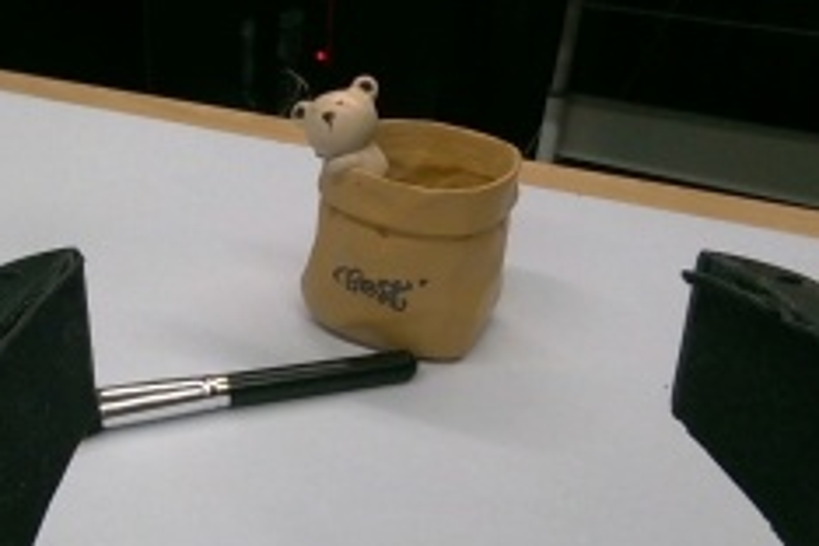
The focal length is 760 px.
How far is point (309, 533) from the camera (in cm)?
23.3
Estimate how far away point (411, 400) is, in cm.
28.8
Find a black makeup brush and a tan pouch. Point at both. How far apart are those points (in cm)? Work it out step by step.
Black makeup brush: pixel (260, 383), depth ≈ 28.0 cm
Tan pouch: pixel (414, 246), depth ≈ 28.1 cm
Offset across the image ≈ 7.6 cm
Depth offset = 28.1 - 28.0 = 0.1 cm
Distance = √(offset across the image² + depth offset²) = √(7.6² + 0.1²) = 7.6 cm
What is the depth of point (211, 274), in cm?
37.1
